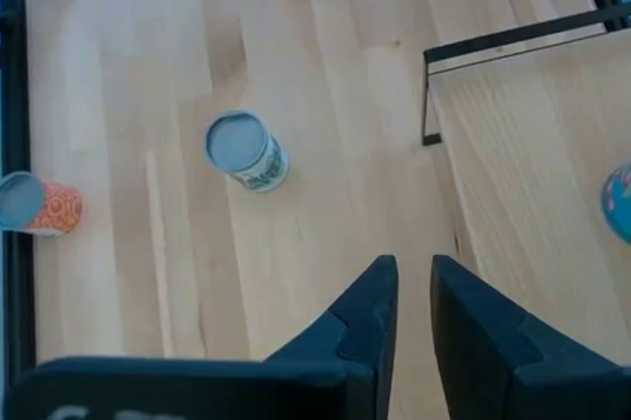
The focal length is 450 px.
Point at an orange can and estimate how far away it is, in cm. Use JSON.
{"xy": [33, 204], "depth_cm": 47.5}
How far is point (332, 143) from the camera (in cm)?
51.8
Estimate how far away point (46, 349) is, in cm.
49.2
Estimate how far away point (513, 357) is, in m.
0.060
